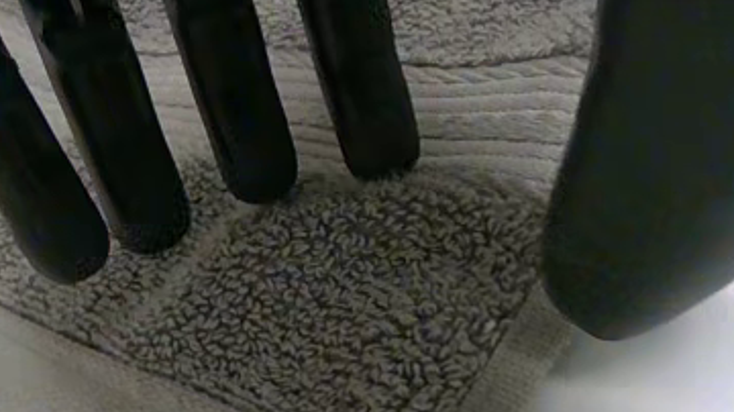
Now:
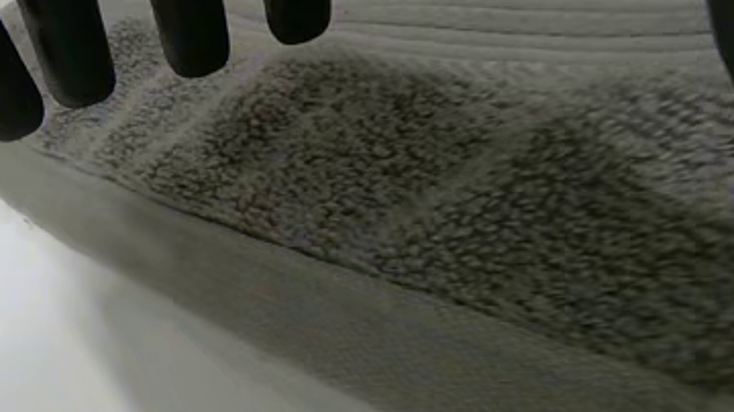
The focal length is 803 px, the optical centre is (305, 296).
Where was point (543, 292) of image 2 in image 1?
[272, 379]
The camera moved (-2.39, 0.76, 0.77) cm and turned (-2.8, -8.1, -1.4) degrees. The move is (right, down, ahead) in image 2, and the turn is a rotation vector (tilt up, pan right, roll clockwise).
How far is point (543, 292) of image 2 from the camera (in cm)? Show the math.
In image 1: (272, 379)
Lens distortion: small
Without the rotation = (272, 379) rotated by (2.8, 8.1, 1.4) degrees = (384, 340)
Disparity in x = 384 − 543 = -159 px
Pixels from centre = 384 − 305 = 79 px
Depth = (focal length × move right − pixels from centre × move ahead) ÷ disparity = (803 × (-2.39) − 79 × 0.77) ÷ (-159) = (-1919.17 − 60.83) ÷ (-159) = -1980 ÷ (-159) = 12.5 cm
